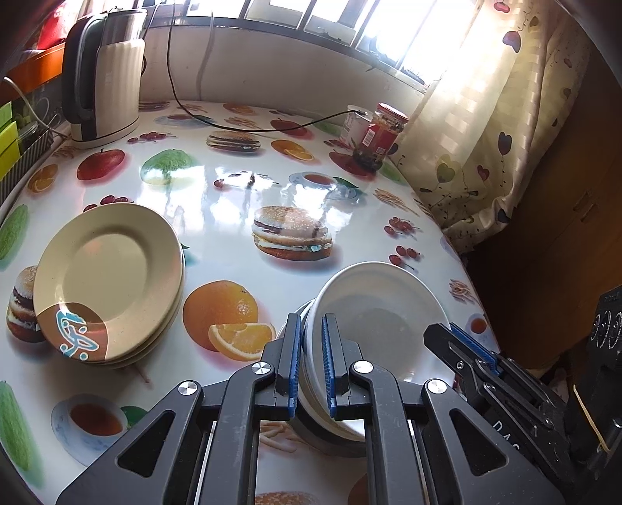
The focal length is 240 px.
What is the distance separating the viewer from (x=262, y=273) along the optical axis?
224mm

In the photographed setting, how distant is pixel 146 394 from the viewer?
125 millimetres

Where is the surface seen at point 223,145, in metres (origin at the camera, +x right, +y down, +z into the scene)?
(-0.139, -0.185, 0.337)

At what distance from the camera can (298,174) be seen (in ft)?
1.147

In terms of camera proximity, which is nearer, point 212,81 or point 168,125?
point 168,125

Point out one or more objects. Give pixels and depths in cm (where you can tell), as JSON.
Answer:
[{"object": "curtain", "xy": [485, 128]}, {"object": "red-lidded jar", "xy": [383, 136], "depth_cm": 39.0}, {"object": "white kettle", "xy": [104, 74]}, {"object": "grey bowl", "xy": [322, 443]}, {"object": "white bowl", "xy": [381, 310], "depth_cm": 15.9}]

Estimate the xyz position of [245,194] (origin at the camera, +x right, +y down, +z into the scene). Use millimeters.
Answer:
(-80, -82, 283)

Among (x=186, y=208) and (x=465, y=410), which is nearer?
(x=465, y=410)

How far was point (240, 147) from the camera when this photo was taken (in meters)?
0.348

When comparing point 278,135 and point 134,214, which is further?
point 278,135

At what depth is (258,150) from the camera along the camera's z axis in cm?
35.8

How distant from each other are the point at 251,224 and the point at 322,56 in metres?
0.487

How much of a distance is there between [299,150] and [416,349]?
377mm

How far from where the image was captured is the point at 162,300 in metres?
0.144

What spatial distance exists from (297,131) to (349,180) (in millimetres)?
184

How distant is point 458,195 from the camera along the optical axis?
0.543m

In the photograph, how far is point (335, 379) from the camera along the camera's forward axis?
0.073 metres

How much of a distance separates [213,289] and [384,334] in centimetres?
14.5
